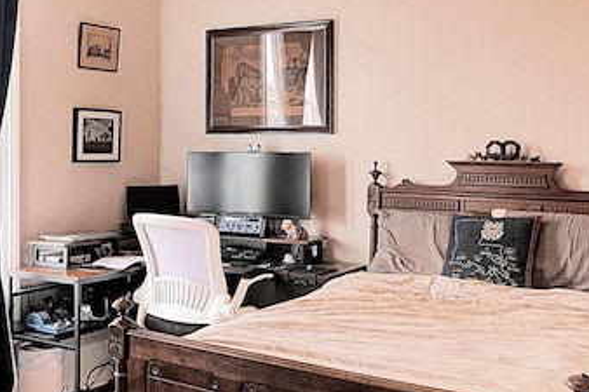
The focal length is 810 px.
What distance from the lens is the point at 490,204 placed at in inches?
165

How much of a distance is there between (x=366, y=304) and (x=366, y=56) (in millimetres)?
1637

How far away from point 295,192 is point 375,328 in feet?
5.49

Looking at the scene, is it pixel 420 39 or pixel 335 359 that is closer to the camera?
pixel 335 359

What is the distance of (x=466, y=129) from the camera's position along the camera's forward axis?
171 inches

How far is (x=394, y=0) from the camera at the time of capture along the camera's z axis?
451 cm

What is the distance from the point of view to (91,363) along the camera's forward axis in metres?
4.66

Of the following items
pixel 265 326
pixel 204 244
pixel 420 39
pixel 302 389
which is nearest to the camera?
pixel 302 389

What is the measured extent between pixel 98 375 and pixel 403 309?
2.13 meters

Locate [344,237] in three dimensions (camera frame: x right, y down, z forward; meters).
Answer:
(0.28, 0.24, 4.70)

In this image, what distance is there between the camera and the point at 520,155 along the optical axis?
4.19m

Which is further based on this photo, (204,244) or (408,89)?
(408,89)

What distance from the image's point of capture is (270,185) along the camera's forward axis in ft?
15.4

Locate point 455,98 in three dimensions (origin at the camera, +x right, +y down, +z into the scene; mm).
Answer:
(841, -514, 4359)

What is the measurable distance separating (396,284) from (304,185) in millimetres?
987

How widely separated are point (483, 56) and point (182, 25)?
1.96 metres

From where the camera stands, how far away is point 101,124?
477 centimetres

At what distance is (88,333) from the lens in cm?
448

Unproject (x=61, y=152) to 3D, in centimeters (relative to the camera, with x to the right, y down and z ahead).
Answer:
(-132, -25, 449)

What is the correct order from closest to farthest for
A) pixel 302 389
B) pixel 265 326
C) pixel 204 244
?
pixel 302 389 → pixel 265 326 → pixel 204 244

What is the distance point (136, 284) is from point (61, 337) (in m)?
0.63

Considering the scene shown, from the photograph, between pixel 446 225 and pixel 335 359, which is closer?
pixel 335 359

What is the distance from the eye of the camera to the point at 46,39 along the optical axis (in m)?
4.35
